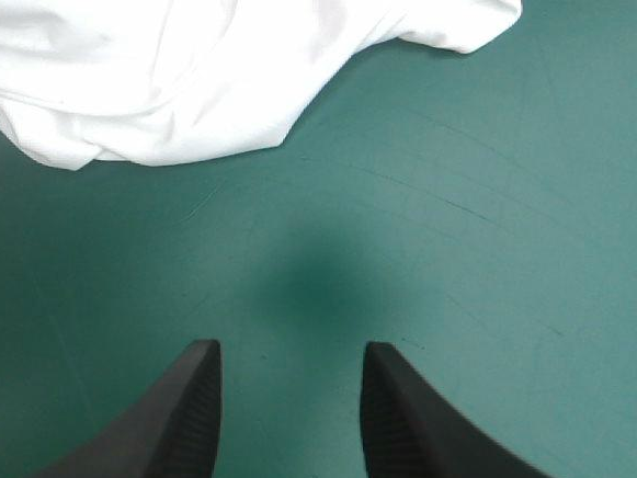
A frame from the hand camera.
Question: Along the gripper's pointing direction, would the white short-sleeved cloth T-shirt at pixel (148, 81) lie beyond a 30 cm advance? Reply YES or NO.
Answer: NO

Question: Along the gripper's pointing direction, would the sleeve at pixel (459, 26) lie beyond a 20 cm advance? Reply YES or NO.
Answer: NO

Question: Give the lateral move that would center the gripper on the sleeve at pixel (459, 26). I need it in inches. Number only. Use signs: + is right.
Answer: 3.0

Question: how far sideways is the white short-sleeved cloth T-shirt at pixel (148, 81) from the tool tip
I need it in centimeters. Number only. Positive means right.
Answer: -6.4

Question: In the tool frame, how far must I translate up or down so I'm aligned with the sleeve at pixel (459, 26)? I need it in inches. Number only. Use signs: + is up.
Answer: 3.0

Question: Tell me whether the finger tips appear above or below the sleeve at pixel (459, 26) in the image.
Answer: below

